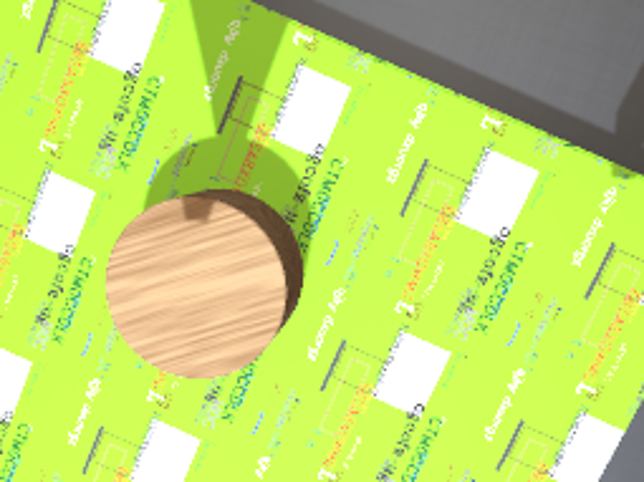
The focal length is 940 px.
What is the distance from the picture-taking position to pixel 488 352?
0.796 ft

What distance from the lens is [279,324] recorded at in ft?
0.716

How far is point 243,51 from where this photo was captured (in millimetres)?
241

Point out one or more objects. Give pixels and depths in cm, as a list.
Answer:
- book (8, 377): 26.0 cm
- cylinder (203, 281): 21.9 cm

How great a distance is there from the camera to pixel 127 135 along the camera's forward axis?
24.8 cm

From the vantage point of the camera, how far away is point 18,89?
9.83 inches
